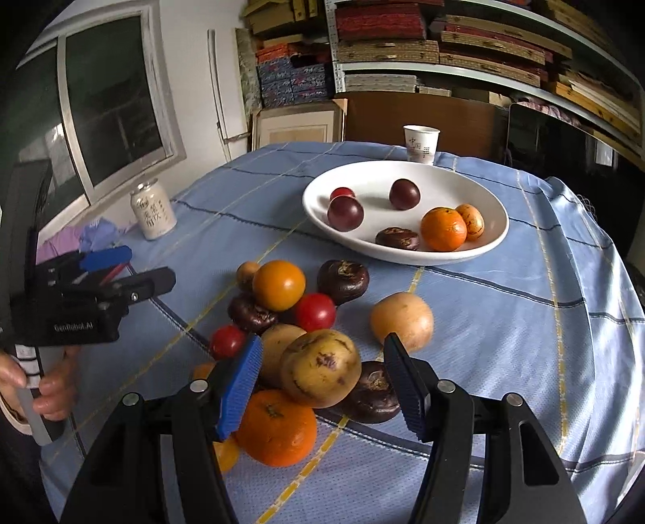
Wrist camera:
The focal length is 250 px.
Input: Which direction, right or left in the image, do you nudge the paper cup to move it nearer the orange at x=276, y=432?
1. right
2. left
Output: 2
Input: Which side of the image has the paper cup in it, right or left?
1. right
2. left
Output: 1
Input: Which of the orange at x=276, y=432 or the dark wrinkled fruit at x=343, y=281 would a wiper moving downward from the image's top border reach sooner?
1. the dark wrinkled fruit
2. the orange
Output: 1
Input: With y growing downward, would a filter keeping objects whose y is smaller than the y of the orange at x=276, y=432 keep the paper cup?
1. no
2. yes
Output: 2
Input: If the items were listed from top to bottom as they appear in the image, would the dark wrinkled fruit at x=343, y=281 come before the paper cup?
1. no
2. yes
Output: 1
